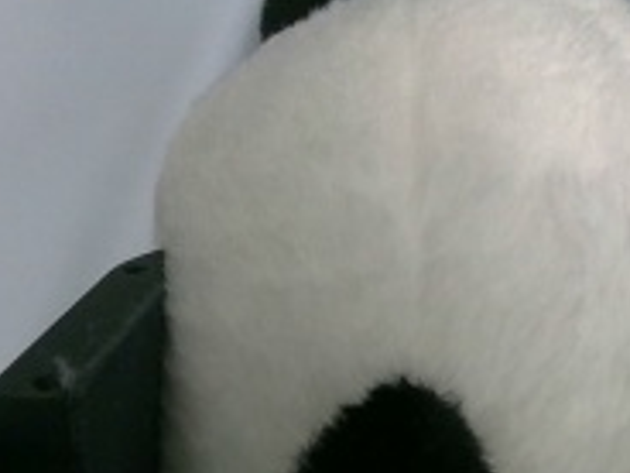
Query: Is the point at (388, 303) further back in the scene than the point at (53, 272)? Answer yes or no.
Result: no
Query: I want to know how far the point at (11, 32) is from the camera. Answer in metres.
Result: roughly 0.262 m
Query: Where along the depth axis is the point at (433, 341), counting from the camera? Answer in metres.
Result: roughly 0.078 m
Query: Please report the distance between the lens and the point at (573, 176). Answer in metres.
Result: roughly 0.078 m
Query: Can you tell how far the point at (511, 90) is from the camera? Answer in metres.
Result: roughly 0.081 m
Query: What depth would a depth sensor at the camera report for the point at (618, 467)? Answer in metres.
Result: roughly 0.072 m
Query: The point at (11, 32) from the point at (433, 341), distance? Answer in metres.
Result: roughly 0.230 m
